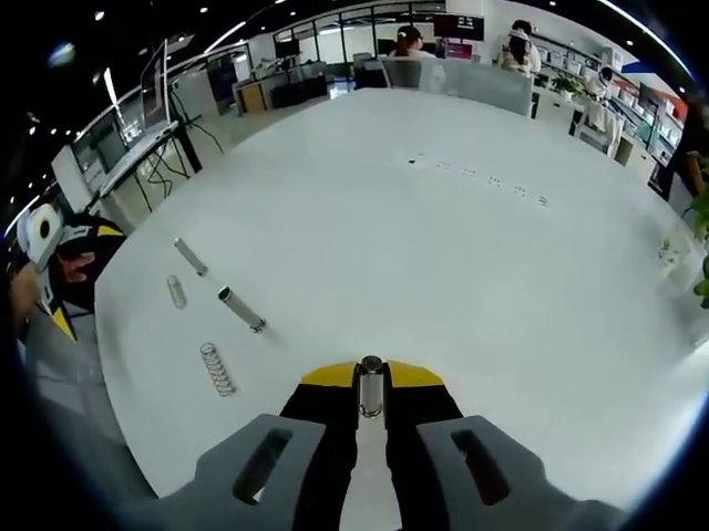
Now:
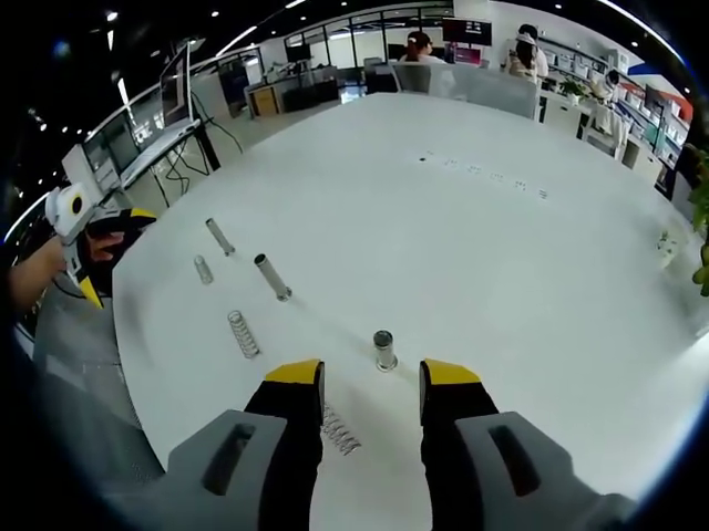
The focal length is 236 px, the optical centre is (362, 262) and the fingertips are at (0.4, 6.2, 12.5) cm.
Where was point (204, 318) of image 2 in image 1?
[179, 347]
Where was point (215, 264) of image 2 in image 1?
[188, 286]
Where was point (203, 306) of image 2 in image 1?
[177, 334]
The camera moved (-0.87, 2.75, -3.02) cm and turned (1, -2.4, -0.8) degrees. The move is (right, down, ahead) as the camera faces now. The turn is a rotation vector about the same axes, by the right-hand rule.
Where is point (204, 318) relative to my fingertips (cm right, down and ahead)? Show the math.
In image 1: (179, 347)
Lens distortion: too large to triangulate
Depth ≈ 21.9 cm
Right of the camera ≈ -18.1 cm
Down from the camera ≈ 6.3 cm
From the fingertips = (right, down, depth) − fingertips = (-18.1, 6.3, 21.9) − (0.4, 6.2, 12.5) = (-18.5, 0.1, 9.4) cm
Is that point where the fingertips would close? no
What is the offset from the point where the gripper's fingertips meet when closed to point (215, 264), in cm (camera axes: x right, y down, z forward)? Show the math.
In image 1: (188, 286)
Lens distortion: too large to triangulate
Depth ≈ 27.3 cm
Right of the camera ≈ -19.9 cm
Down from the camera ≈ 0.3 cm
From the fingertips = (right, down, depth) − fingertips = (-19.9, 0.3, 27.3) − (0.4, 6.2, 12.5) = (-20.3, -5.9, 14.8) cm
Is that point where the fingertips would close? no
